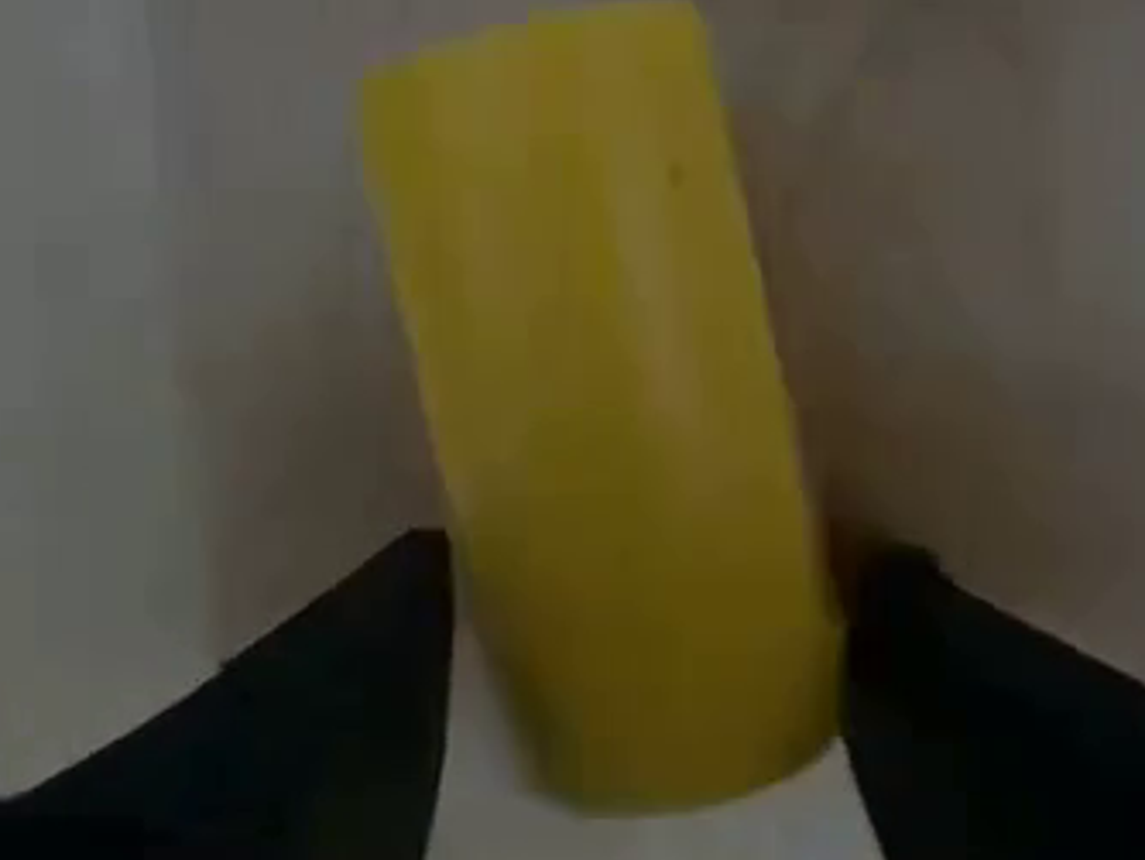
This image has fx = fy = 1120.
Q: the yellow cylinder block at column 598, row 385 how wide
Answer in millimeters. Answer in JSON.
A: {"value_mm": 29}
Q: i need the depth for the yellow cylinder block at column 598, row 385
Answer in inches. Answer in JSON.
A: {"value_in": 3.4}
